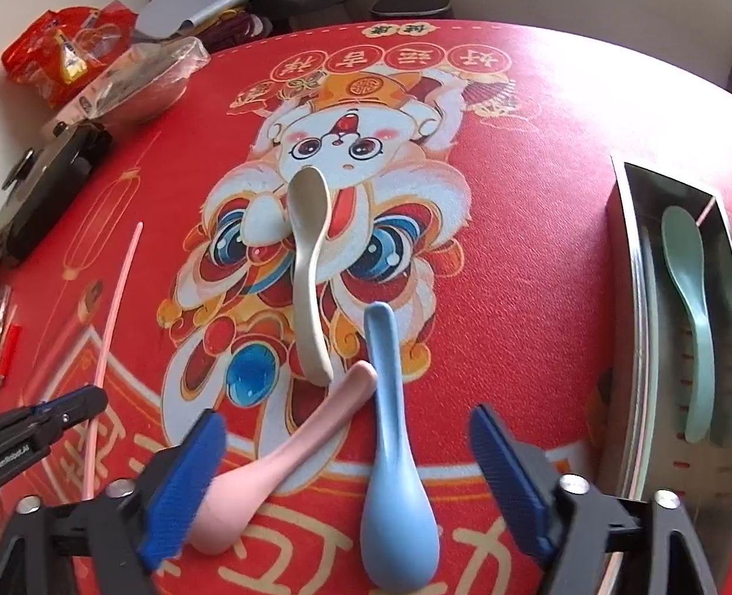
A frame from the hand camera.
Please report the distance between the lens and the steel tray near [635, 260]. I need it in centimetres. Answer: ~14.3 centimetres
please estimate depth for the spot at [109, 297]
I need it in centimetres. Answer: ~26.0 centimetres
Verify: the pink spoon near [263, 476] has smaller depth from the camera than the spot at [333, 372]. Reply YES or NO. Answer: YES
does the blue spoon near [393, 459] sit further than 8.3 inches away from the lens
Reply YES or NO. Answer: NO
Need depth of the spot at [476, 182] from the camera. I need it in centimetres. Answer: ~23.5 centimetres
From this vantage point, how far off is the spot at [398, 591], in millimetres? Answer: ~127 millimetres
